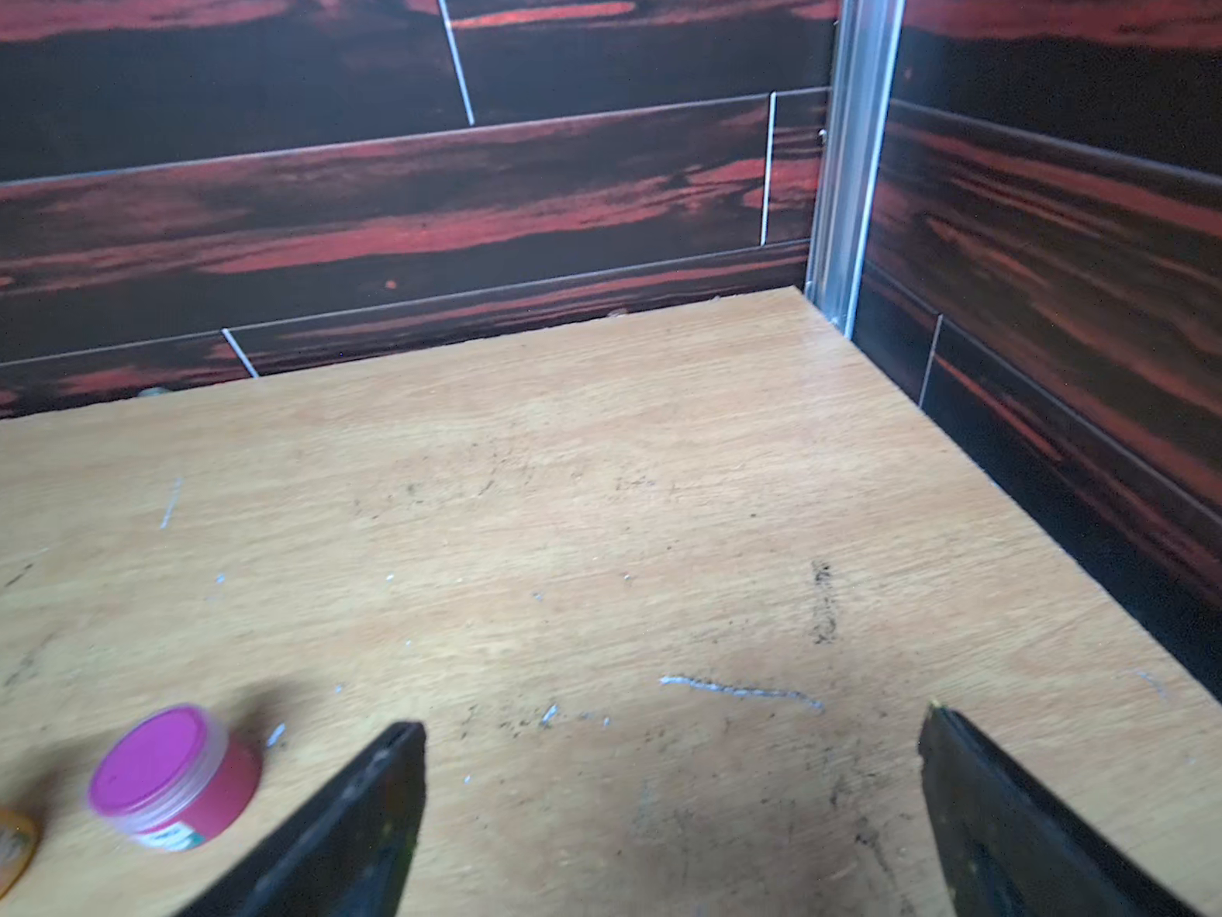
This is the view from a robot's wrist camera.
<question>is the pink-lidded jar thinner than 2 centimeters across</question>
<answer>No</answer>
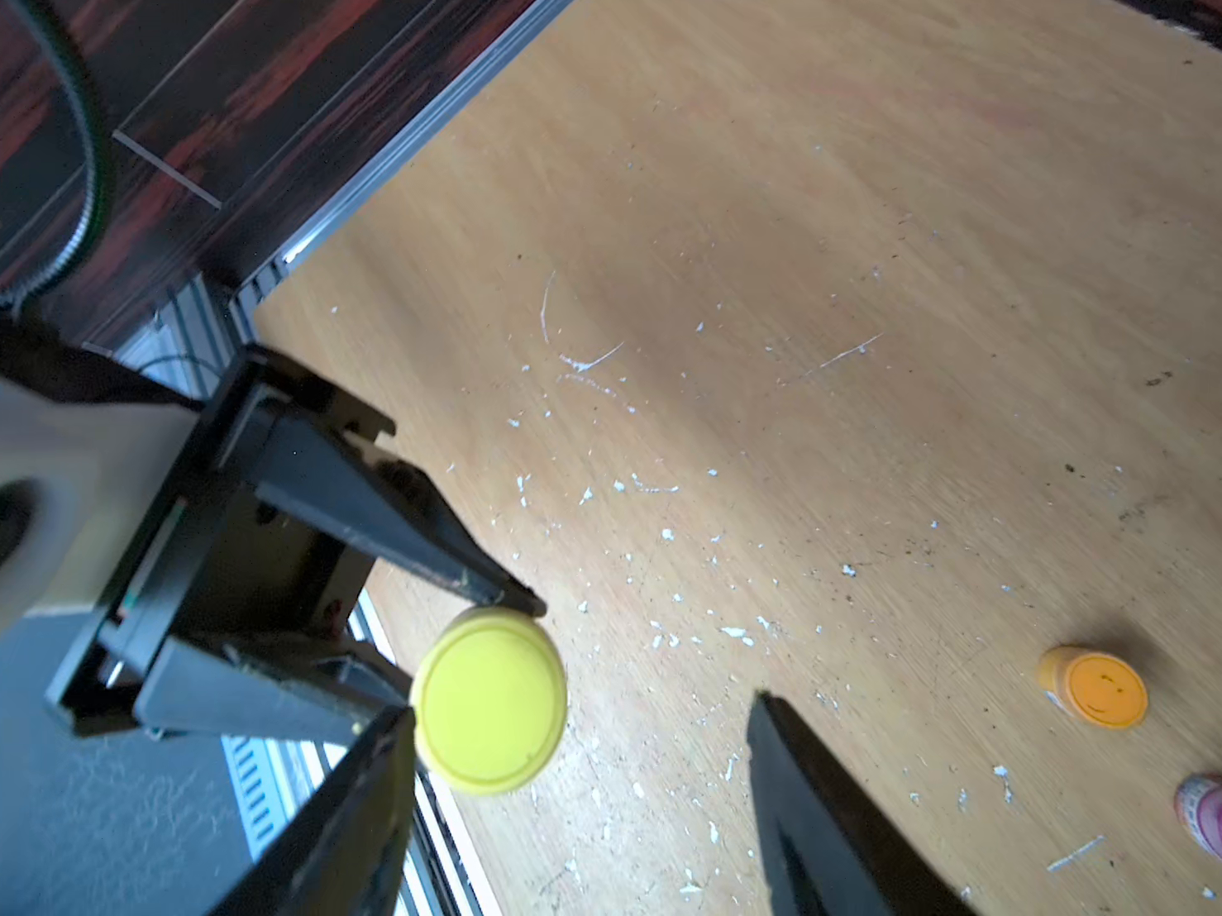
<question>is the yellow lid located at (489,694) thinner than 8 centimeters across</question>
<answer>Yes</answer>
